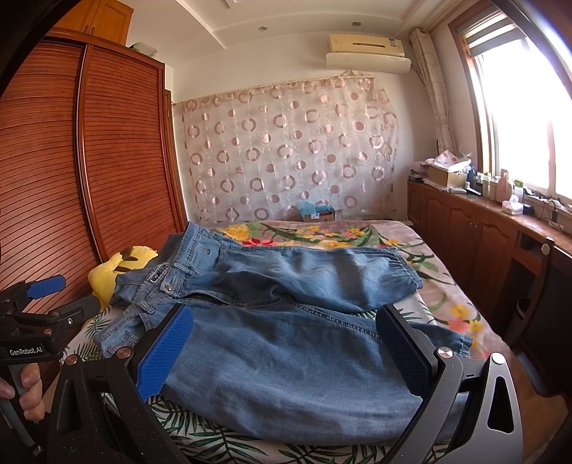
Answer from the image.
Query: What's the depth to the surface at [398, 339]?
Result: 0.08 m.
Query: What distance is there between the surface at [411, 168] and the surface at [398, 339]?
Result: Around 2.20 m, point to point.
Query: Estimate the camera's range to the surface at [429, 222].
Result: The surface at [429, 222] sits about 1.48 m away.
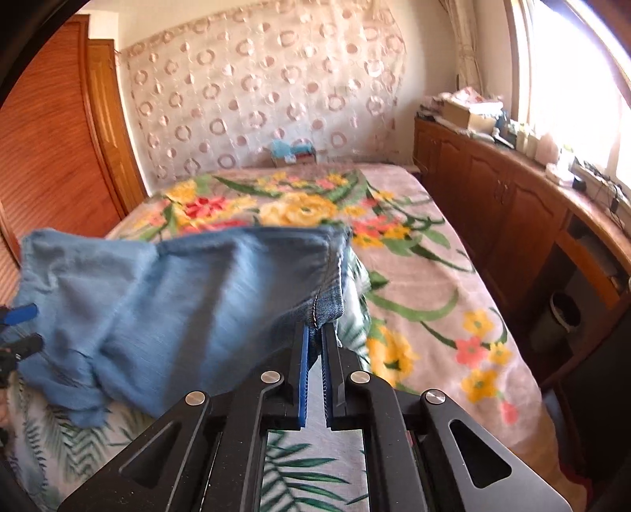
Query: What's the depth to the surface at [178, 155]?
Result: 1.72 m.
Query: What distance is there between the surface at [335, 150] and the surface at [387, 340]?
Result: Around 1.67 m, point to point.
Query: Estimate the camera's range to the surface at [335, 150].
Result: The surface at [335, 150] sits about 1.76 m away.
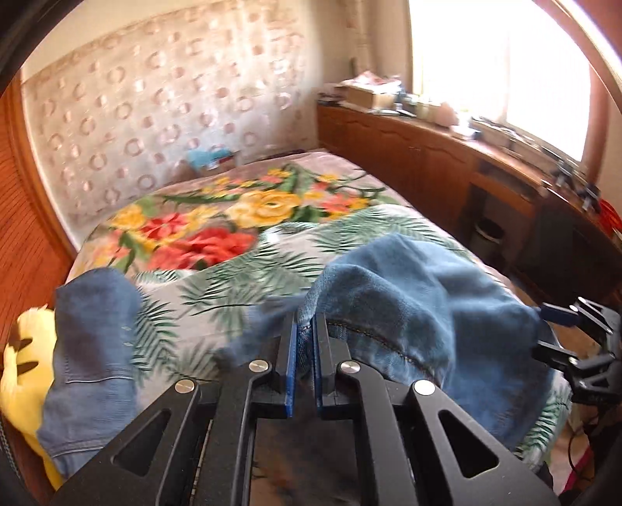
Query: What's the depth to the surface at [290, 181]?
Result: 1.09 m.
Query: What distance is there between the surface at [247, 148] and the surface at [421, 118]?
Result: Around 1.35 m, point to point.
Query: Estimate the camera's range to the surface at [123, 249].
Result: The surface at [123, 249] sits about 0.72 m away.
